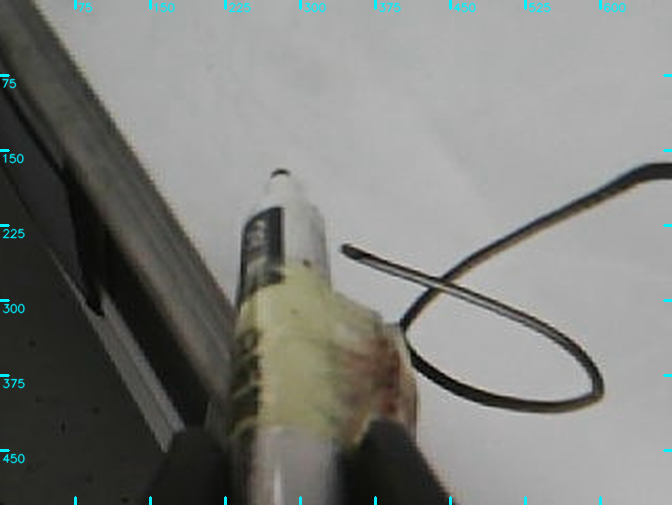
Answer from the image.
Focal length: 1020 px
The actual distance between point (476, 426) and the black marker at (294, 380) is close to 0.16 m.
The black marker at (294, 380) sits 0.11 m from the camera.
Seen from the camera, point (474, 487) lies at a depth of 0.27 m.
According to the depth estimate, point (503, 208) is 0.27 m from the camera.
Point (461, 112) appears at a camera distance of 0.27 m.
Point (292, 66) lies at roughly 0.29 m from the camera.
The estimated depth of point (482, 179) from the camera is 0.27 m.
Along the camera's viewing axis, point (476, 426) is 0.27 m out.
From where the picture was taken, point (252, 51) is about 0.30 m away.
